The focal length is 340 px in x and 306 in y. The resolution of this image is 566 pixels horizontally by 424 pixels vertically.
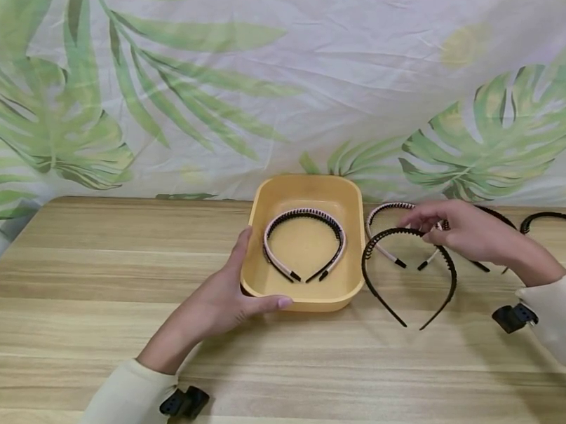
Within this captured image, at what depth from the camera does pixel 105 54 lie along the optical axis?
0.403m

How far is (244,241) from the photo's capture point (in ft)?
1.478

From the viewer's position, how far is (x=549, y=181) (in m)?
0.513

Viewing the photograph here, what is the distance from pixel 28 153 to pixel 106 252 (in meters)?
0.191

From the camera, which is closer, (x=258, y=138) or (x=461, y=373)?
(x=461, y=373)

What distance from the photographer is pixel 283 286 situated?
47.8cm

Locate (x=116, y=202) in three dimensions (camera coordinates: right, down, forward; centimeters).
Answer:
(-29.0, -1.8, 62.7)

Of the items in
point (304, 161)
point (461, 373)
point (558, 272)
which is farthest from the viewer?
point (304, 161)

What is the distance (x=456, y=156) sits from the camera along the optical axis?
489 mm

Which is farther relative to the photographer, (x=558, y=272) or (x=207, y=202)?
(x=207, y=202)

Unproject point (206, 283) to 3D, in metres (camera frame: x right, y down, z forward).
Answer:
(-0.087, 0.091, 0.402)

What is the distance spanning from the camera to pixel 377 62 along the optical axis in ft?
1.217

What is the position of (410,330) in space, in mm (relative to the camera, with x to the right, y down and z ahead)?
(166, 171, 431)

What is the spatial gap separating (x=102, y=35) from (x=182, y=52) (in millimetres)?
82

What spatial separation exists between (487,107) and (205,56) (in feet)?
1.203

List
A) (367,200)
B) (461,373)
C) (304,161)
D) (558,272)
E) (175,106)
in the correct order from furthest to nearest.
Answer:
(367,200) > (304,161) > (175,106) > (461,373) > (558,272)

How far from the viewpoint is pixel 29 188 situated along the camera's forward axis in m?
0.656

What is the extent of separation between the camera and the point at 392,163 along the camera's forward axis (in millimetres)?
532

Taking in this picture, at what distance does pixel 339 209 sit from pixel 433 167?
0.551 feet

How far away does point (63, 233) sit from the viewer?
588 millimetres

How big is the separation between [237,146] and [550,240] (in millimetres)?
517

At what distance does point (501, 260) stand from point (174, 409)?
0.362m

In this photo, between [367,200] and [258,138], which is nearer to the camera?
[258,138]
